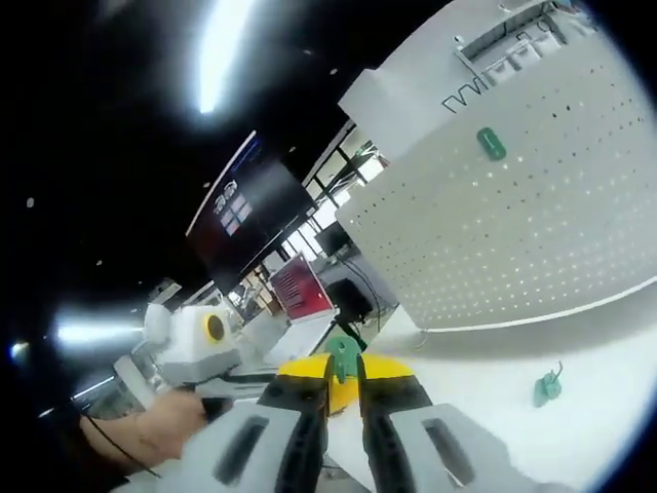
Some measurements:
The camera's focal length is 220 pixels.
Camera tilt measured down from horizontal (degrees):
2
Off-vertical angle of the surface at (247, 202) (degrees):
1
